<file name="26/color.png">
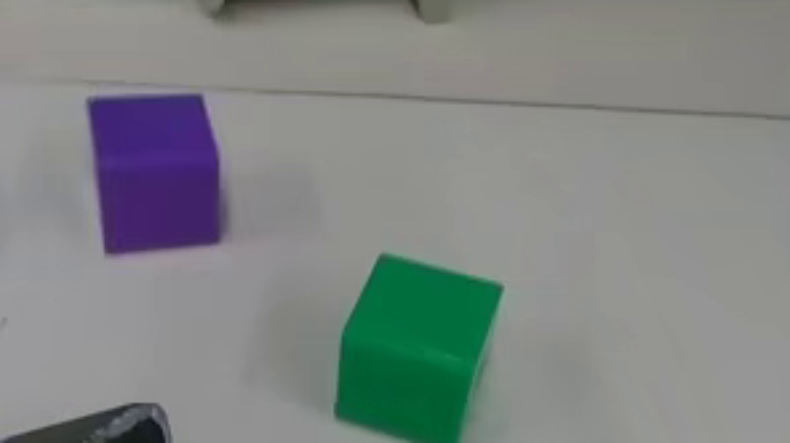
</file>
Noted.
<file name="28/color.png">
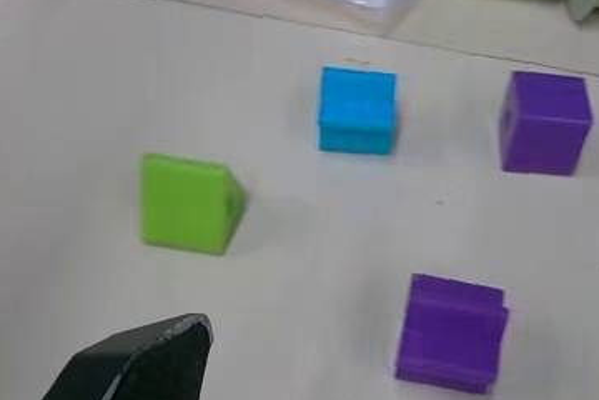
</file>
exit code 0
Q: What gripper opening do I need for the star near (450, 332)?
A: about 0.028 meters
